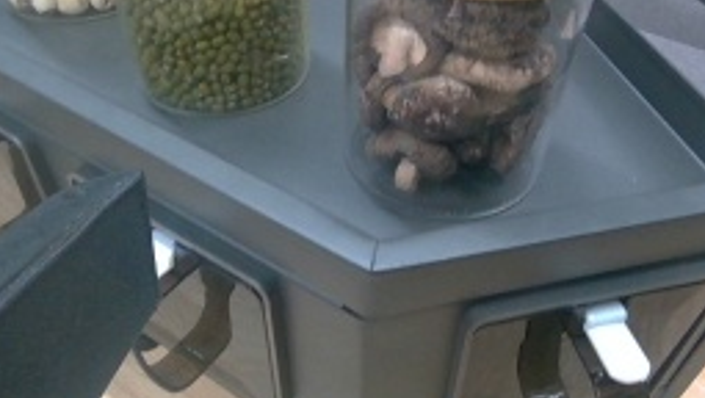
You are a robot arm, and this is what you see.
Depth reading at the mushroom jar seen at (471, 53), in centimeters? 13.1 cm.
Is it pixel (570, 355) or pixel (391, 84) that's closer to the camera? Pixel (391, 84).
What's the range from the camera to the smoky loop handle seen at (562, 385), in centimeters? 16.7 cm.
